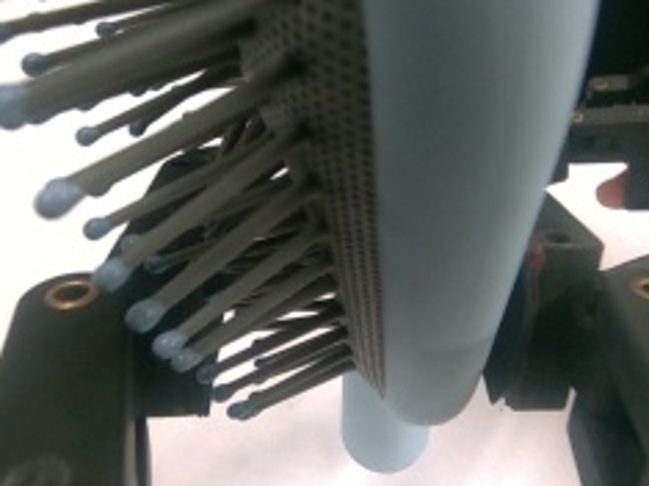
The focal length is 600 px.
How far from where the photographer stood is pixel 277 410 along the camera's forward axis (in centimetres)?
24.9

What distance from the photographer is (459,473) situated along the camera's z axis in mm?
254

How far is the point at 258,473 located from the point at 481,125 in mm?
206

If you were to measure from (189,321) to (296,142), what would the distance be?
0.094 ft

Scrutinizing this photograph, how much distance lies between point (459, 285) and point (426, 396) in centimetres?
2.9

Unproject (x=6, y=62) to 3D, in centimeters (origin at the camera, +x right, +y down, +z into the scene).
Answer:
(-18.8, -10.7, 34.6)

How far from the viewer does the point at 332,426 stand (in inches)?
9.88

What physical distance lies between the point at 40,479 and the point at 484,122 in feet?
0.17

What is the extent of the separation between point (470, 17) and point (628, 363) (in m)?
0.05

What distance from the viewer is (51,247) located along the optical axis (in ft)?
0.89

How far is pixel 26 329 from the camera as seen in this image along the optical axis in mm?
72

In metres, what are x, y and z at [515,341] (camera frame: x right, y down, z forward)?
(0.028, 0.015, 0.091)

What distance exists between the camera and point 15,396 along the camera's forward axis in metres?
0.06

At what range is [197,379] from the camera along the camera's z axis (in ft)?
0.28

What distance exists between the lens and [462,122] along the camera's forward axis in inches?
2.10

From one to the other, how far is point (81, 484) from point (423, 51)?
4.8 centimetres

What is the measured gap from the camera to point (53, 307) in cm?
7.6

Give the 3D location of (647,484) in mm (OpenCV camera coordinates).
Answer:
(34, 25, 64)
